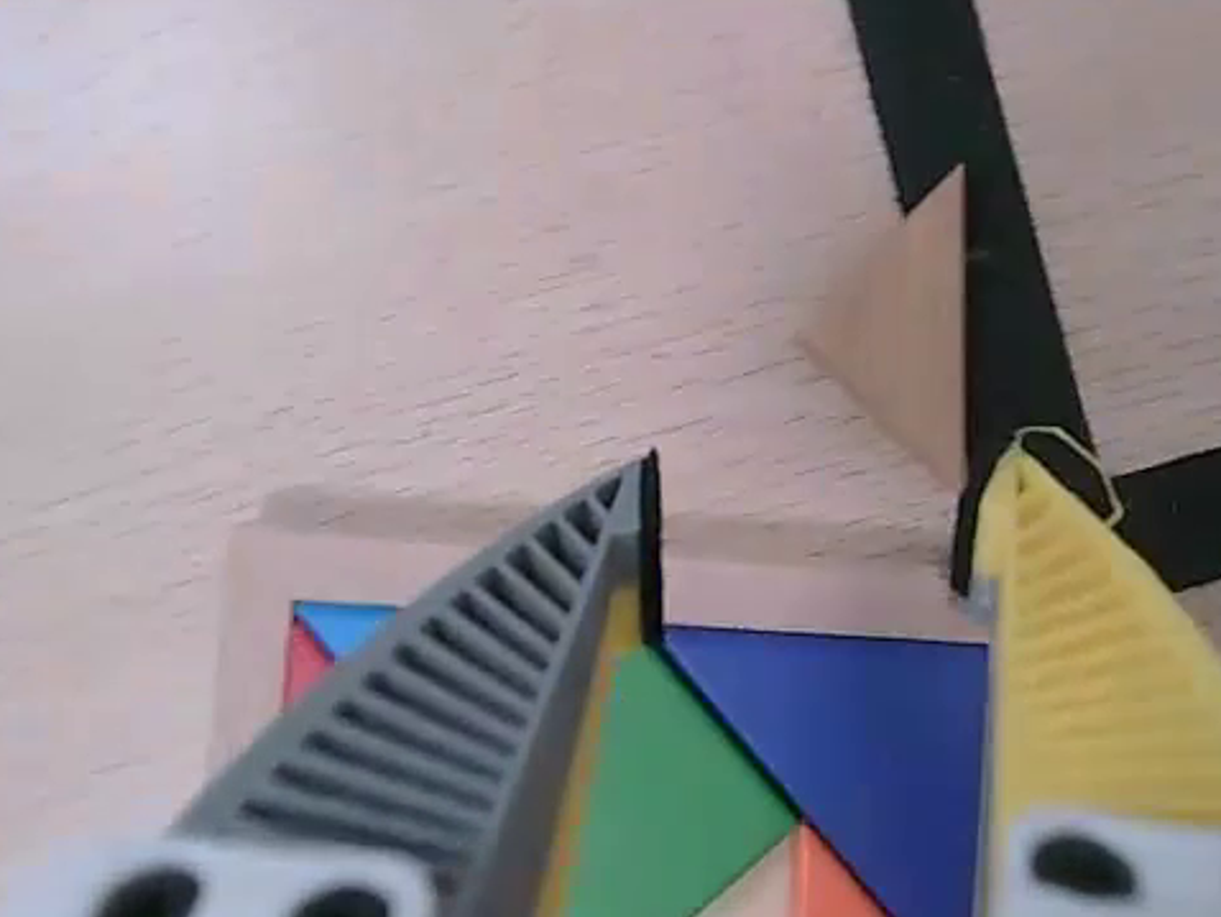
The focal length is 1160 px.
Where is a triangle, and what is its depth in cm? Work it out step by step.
Position in the image: (887, 333)
Opposite edges: (805, 328), (961, 328)
Apparent size = 961 − 805 = 156 px
True size ≈ 2.3 cm
Distance from the camera = focal length × true size ÷ apparent size = 1160 × 2.3 ÷ 156 = 17.1 cm
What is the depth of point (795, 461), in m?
0.173
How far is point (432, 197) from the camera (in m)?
0.176
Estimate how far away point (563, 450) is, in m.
0.173
